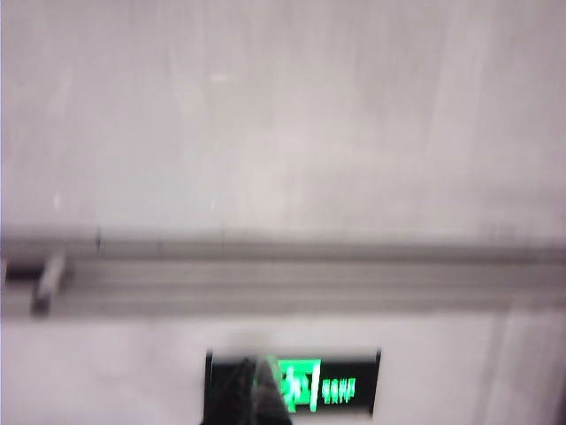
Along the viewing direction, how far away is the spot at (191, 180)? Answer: 42.9 cm
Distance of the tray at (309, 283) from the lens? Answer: 45.0 cm
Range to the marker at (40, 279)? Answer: 41.3 cm
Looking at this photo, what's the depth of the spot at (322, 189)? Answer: 45.1 cm
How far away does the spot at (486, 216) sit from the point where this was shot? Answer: 48.9 cm
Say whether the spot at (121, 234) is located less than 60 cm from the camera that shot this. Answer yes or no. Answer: yes
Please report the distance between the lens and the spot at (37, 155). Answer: 40.3 cm
